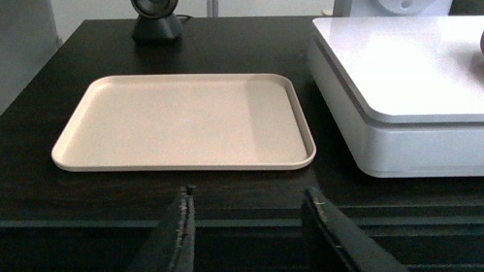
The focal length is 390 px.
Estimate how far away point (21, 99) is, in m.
0.579
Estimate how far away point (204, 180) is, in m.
0.419
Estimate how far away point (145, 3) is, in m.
0.728
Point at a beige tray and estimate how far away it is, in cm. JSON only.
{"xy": [180, 121], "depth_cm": 51.4}
